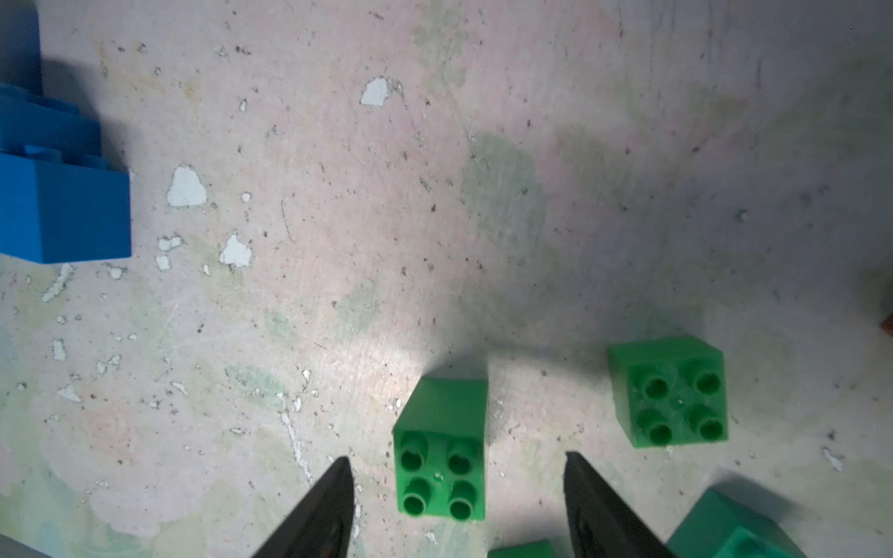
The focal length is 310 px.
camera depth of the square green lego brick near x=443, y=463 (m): 0.11
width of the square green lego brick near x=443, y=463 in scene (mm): 31
